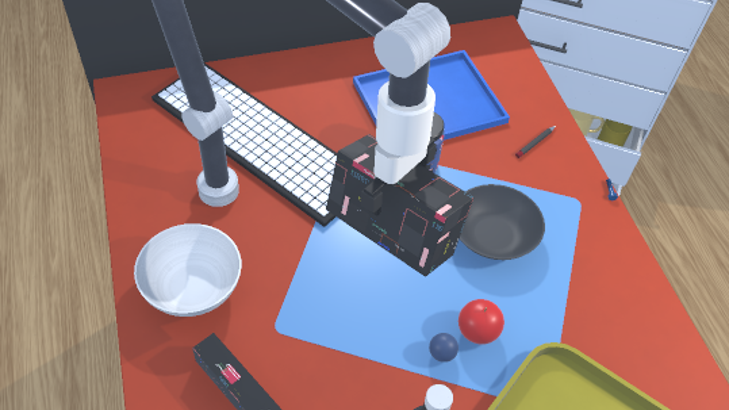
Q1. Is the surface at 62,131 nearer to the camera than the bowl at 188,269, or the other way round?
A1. the bowl at 188,269

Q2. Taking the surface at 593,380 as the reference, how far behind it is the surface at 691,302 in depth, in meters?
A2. 1.08 metres

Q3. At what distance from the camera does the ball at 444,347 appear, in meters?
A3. 1.12 metres

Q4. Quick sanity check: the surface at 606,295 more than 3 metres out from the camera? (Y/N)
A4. N

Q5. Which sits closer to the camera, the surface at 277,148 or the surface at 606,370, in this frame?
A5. the surface at 606,370

